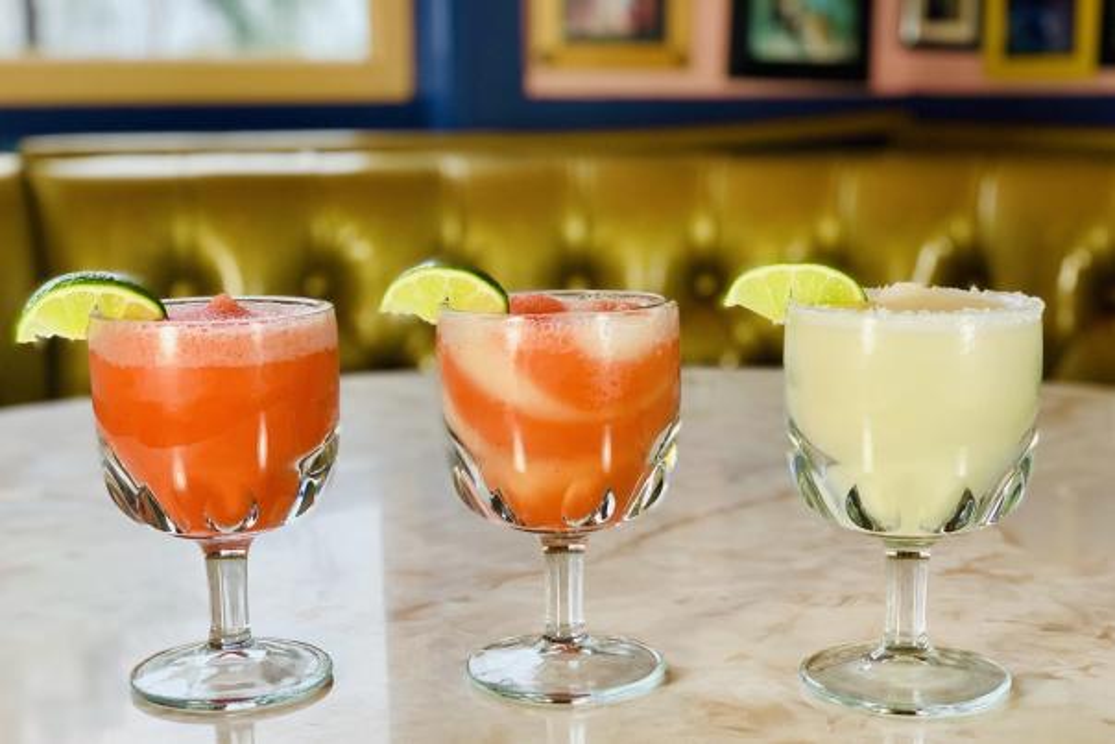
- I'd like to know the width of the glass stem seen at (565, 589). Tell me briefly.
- That'd be about 1.4 cm.
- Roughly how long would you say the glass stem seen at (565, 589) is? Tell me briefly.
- 3.8 cm.
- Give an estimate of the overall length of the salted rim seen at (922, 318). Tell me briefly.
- Maybe 9.3 cm.
